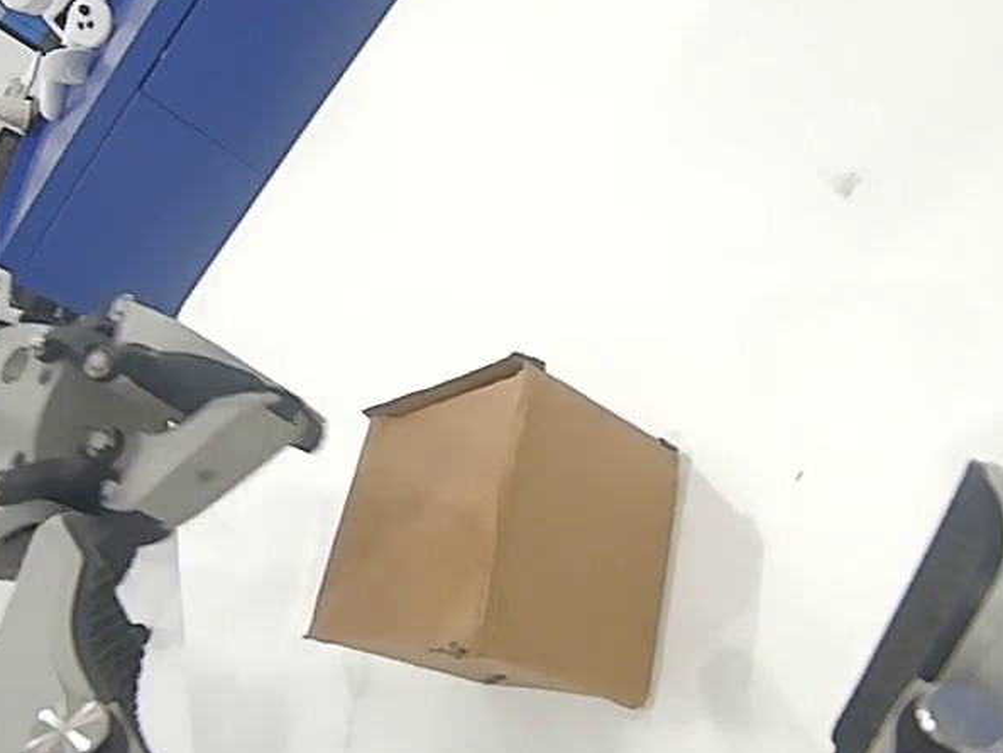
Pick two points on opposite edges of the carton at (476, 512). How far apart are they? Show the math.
True span ≈ 10.6 cm
Edges: (351, 481), (670, 562)
Apparent span = √((670 − 351)² + (562 − 481)²) = 329 px
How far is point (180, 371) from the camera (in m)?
0.21
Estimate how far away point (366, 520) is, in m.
0.26
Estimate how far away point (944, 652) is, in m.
0.08
